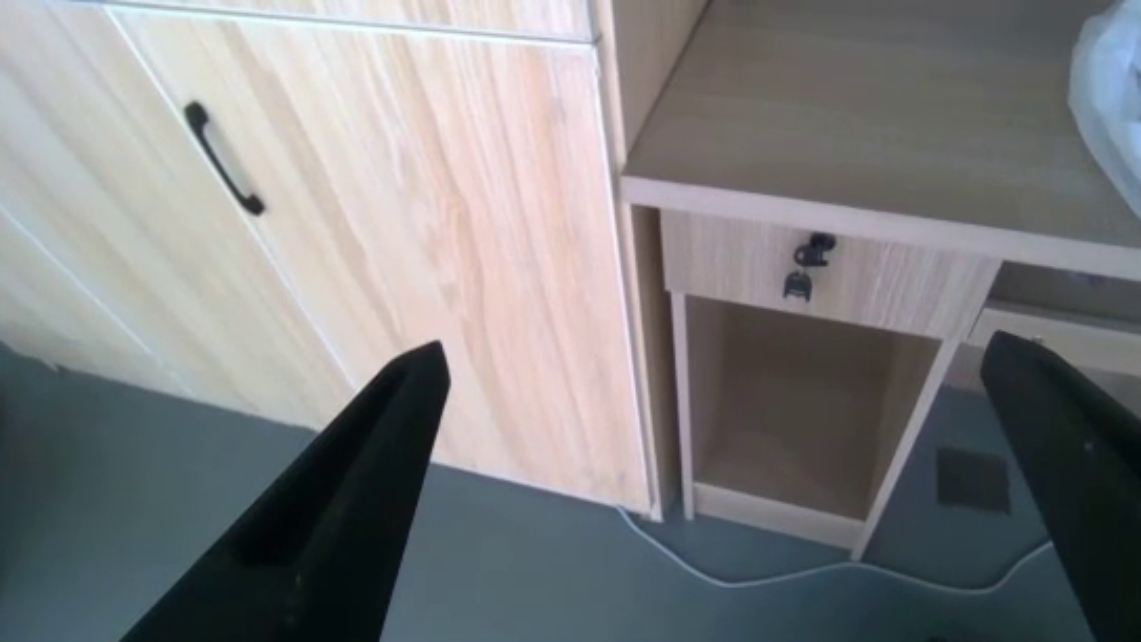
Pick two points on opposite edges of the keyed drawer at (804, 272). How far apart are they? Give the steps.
Physical size ≈ 28.7 cm
Opposite edges: (666, 250), (983, 301)
Size in pixels = √((983 - 666)² + (301 - 250)²) = 321 px
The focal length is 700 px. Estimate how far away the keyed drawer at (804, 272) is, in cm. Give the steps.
Distance from the camera = focal length · physical size / size in pixels = 700 · 28.7 / 321 = 62.6 cm
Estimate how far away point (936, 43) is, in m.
0.701
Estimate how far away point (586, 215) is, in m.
0.630
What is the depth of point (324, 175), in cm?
68.1
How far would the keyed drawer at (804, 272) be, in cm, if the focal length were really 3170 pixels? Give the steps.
Distance from the camera = focal length · physical size / size in pixels = 3170 · 28.7 / 321 = 283.4 cm
